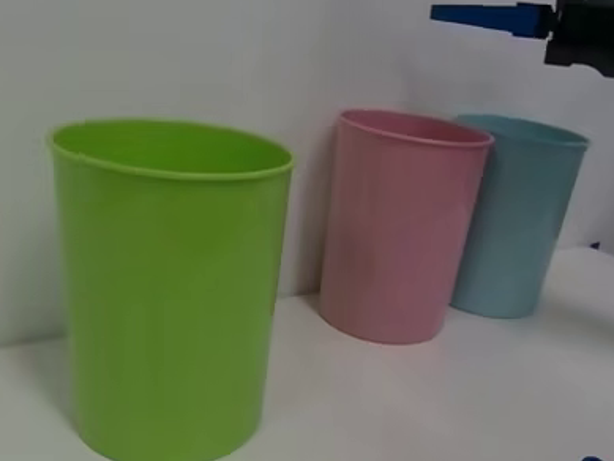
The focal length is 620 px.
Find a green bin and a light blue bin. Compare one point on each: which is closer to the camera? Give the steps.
Green bin: pixel (171, 262), depth ≈ 36.5 cm
Light blue bin: pixel (526, 188), depth ≈ 64.2 cm
Depths: 36.5 < 64.2
Closer: green bin
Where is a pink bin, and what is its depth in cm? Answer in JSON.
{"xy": [400, 206], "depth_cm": 56.2}
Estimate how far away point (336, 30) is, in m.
0.60
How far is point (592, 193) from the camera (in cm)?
99.5
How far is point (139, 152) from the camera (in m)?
0.46
